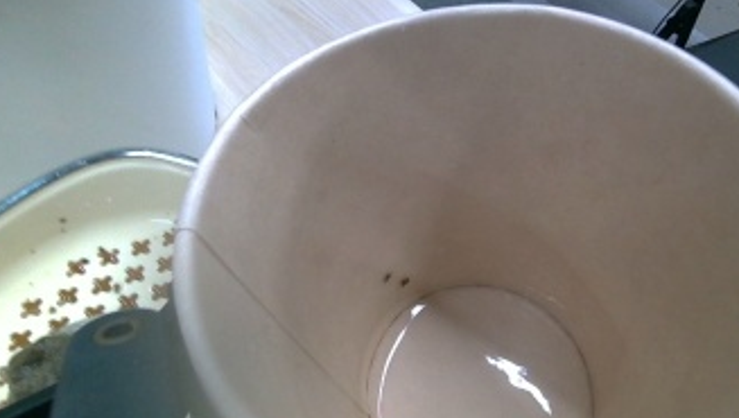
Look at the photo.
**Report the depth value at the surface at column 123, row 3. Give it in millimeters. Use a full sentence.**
The distance between the lens and the surface at column 123, row 3 is 216 mm.

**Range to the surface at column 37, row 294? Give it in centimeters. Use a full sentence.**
The surface at column 37, row 294 appears at a camera distance of 18.7 cm.

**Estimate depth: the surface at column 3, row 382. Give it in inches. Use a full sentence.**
The surface at column 3, row 382 appears at a camera distance of 6.8 in.

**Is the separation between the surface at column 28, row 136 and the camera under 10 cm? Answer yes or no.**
no

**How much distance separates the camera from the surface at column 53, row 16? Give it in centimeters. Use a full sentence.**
The depth of the surface at column 53, row 16 is 20.4 cm.

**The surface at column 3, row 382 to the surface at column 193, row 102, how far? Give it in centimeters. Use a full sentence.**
The straight-line distance between the surface at column 3, row 382 and the surface at column 193, row 102 is 17.0 cm.

